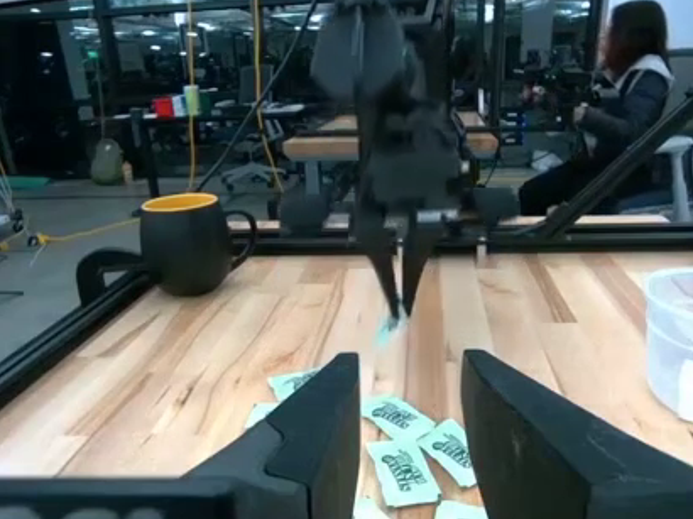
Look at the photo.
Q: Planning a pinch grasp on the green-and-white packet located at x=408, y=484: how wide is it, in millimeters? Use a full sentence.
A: The physical width of the green-and-white packet located at x=408, y=484 comes out to 31 mm.
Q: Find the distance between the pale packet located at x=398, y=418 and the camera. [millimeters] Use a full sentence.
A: The distance between the lens and the pale packet located at x=398, y=418 is 404 mm.
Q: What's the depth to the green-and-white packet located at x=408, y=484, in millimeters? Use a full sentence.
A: In this image, the depth of the green-and-white packet located at x=408, y=484 is roughly 338 mm.
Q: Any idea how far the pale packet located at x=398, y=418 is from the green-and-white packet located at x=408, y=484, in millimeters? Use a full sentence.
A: The vector from the pale packet located at x=398, y=418 to the green-and-white packet located at x=408, y=484 has a length of 70 mm.
